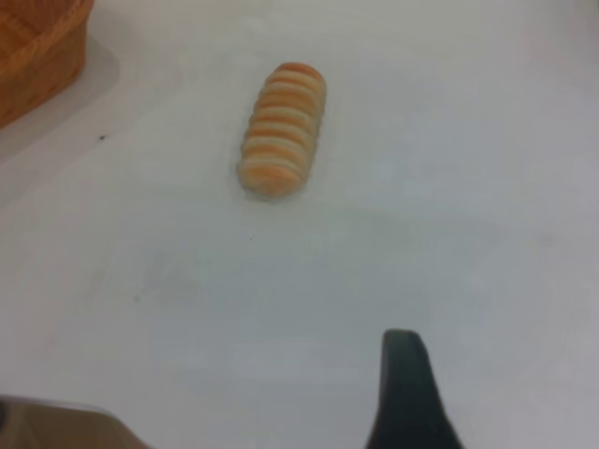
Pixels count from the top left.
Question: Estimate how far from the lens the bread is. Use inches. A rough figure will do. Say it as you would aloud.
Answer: twenty inches

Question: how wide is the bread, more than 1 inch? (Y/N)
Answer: Y

